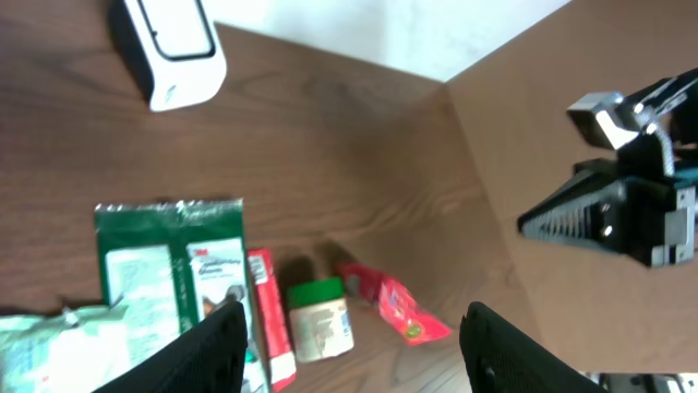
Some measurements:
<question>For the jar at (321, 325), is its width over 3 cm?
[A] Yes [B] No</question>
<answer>[A]</answer>
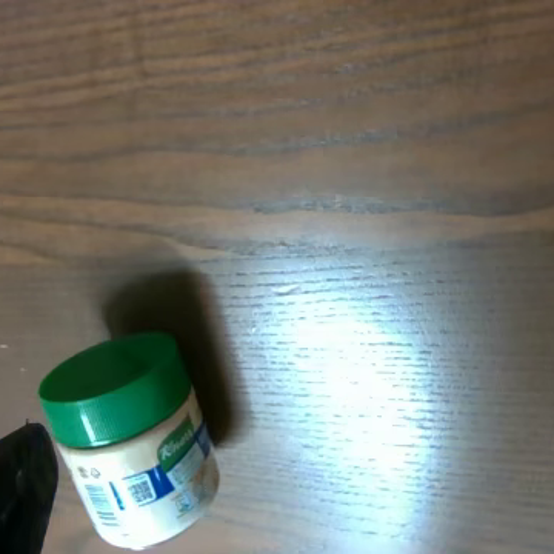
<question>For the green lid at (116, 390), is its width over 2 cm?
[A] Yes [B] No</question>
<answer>[A]</answer>
